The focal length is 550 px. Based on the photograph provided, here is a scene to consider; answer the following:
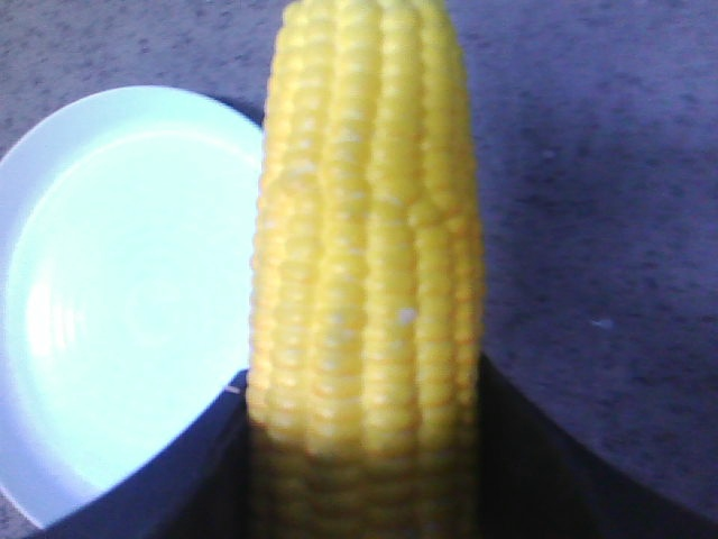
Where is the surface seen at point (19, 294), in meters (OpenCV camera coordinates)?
(-0.153, 0.017, 0.253)

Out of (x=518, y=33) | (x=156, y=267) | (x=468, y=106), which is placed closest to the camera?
(x=468, y=106)

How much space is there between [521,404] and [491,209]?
0.397 ft

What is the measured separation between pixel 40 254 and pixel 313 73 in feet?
0.69

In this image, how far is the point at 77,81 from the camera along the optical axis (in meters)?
0.26

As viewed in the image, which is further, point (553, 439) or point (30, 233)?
point (30, 233)

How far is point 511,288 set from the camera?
19.5 centimetres

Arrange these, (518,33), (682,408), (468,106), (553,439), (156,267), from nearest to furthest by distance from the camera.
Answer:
1. (553,439)
2. (468,106)
3. (682,408)
4. (518,33)
5. (156,267)

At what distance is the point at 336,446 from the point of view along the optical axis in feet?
0.27

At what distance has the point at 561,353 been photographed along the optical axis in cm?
18.7

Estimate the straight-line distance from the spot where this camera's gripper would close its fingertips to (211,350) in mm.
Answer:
123

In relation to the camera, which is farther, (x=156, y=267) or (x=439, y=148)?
(x=156, y=267)

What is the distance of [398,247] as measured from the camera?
88 millimetres

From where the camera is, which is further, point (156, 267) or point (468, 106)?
point (156, 267)

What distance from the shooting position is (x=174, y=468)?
0.239 feet

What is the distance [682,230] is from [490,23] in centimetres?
10.0

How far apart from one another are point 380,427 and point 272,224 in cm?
3.8

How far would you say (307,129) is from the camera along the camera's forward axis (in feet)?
0.31

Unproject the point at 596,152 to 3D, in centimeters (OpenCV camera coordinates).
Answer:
(8.3, -3.6, 19.2)

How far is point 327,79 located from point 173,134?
0.519 feet

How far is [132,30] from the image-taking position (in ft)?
0.84

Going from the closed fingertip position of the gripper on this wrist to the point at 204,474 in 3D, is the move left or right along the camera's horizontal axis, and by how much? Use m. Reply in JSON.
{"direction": "left", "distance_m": 0.022}

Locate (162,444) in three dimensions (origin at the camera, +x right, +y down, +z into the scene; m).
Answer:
(-0.078, 0.076, 0.225)

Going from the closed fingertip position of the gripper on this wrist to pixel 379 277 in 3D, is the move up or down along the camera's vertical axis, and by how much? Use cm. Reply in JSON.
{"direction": "up", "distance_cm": 2.9}

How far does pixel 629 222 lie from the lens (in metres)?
0.19

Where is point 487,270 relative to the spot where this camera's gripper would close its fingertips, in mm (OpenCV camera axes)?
(44, -27, 81)
